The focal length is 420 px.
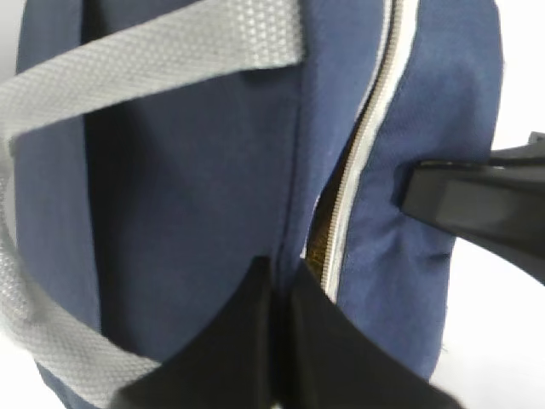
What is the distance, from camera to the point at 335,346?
0.074 metres

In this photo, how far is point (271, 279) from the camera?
0.336 feet

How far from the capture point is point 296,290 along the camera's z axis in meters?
0.096

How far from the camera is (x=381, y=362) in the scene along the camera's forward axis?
69mm

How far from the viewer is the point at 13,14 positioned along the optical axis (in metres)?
0.260

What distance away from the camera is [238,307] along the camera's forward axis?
0.088 m

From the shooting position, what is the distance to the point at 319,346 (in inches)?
2.91

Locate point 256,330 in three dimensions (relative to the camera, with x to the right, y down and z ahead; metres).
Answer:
(-0.003, 0.026, 0.079)

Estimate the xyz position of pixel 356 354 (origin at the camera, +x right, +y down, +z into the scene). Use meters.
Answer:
(0.014, 0.028, 0.071)

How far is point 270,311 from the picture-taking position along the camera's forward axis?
3.63 inches

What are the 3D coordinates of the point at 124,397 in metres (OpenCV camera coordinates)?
(-0.019, 0.027, 0.055)

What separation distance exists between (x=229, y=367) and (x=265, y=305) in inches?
0.97

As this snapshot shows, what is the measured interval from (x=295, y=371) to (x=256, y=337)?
0.012 meters

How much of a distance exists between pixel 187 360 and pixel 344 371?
2.5 cm

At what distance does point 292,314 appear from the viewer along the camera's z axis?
90mm
